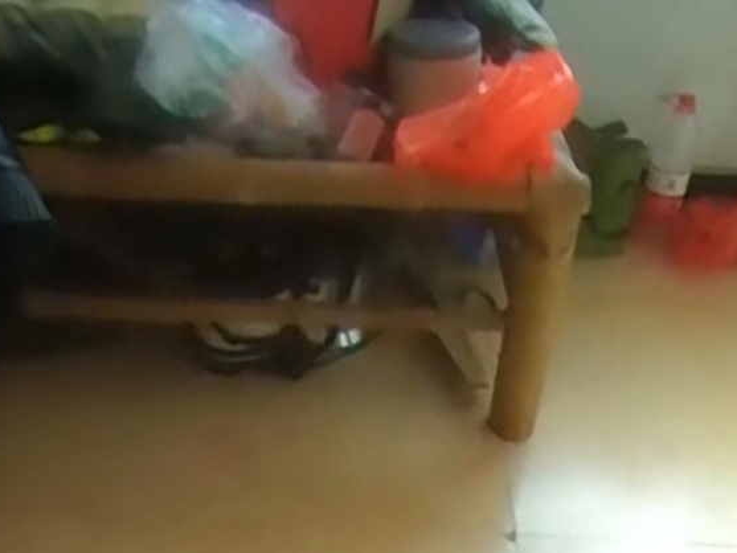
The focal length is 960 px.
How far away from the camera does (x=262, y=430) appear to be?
4.637ft

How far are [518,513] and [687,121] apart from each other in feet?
2.939

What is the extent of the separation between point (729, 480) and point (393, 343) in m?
0.554

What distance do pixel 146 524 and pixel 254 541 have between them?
0.486ft

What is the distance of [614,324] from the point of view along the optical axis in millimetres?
1688

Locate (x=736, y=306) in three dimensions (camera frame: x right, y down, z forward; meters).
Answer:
(0.685, 0.055, 1.783)

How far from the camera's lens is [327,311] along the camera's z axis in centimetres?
144.4

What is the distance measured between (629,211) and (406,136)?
0.726 meters

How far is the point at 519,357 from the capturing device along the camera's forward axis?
1.424 meters

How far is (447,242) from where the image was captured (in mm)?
1759

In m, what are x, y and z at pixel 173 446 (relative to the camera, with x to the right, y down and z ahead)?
(-0.274, 0.239, 1.350)

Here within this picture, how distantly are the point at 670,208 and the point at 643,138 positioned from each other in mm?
145

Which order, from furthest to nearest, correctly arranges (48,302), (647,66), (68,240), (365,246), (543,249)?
(647,66) > (365,246) > (543,249) > (48,302) > (68,240)

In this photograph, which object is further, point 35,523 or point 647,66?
point 647,66

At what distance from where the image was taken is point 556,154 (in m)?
1.231

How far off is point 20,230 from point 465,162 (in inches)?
20.88

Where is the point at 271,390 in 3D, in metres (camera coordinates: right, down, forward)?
(-0.145, 0.172, 1.444)

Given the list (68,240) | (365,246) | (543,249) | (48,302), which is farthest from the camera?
(365,246)

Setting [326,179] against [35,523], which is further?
[35,523]

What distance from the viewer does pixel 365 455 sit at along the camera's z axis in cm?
141.0

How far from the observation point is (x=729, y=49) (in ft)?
5.965

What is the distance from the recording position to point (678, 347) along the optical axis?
1.706 meters

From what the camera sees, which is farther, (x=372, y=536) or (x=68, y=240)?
(x=372, y=536)
